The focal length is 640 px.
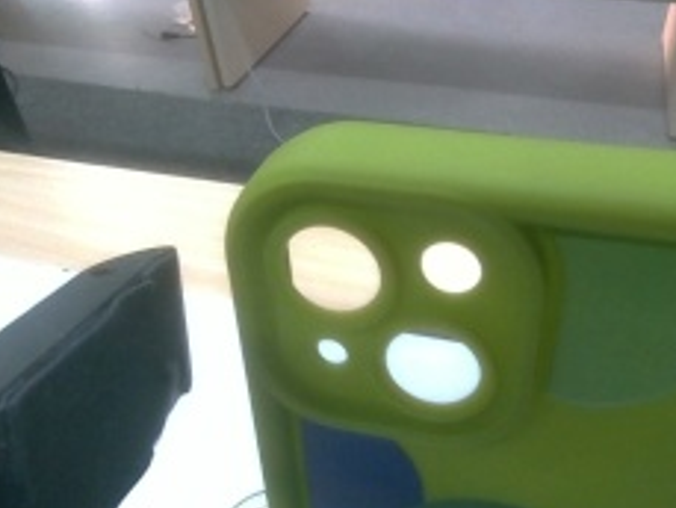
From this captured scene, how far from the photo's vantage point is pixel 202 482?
0.219 metres

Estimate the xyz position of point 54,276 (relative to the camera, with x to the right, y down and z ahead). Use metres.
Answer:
(-0.124, 0.009, 0.303)

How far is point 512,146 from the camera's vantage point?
0.073 m

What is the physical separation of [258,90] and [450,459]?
1721 millimetres

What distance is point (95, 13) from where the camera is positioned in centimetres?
221.6

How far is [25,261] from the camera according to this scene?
313 mm

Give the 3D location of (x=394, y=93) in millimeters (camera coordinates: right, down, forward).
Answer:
(151, -425, 1672)

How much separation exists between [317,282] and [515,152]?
0.233m

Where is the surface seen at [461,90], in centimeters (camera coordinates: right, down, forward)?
(33.0, -43.4, 165.4)

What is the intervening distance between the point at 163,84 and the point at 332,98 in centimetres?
47.7

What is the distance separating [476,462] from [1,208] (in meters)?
0.351

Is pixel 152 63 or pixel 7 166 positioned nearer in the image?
pixel 7 166

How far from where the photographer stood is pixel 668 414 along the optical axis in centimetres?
7.7

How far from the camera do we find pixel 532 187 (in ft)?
0.224

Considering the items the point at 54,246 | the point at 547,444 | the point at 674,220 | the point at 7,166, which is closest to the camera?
the point at 674,220

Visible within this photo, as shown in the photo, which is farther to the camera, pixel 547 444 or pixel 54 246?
pixel 54 246

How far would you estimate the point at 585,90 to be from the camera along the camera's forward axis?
160.2cm

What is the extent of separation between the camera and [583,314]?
7.4 cm

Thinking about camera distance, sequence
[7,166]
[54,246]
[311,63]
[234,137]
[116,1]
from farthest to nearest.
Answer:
[116,1] > [311,63] > [234,137] > [7,166] > [54,246]

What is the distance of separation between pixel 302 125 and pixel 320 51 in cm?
40.5

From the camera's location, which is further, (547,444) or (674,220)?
(547,444)

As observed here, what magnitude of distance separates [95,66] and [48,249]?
5.742 ft

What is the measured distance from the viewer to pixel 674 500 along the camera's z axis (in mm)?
84
